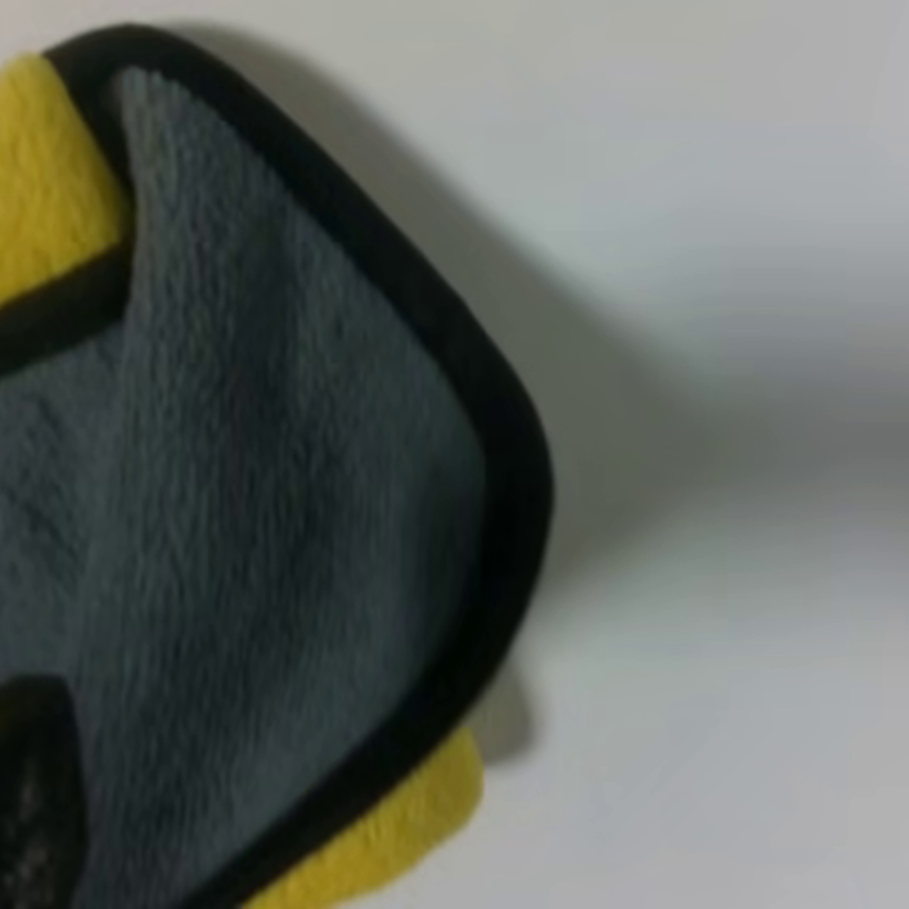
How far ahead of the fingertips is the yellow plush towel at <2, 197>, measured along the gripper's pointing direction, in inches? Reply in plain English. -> Counting only the direction the gripper points, the yellow plush towel at <2, 197> is ahead of the jaw tips by 3.1 inches.
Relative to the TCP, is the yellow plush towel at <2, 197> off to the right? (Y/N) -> N
